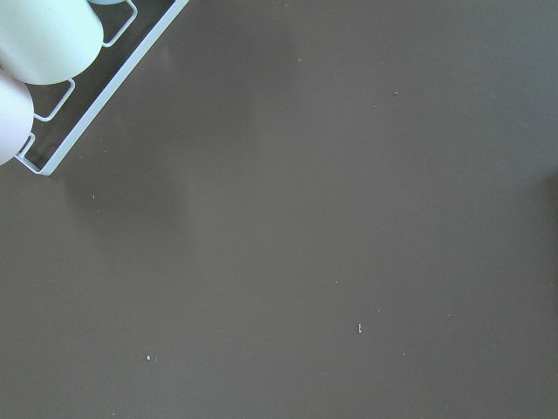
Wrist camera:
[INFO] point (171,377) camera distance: 36 centimeters
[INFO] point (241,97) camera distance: 37 centimeters
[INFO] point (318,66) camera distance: 36 centimeters
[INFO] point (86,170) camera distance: 37 centimeters
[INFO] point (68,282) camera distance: 37 centimeters
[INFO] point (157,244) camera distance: 36 centimeters
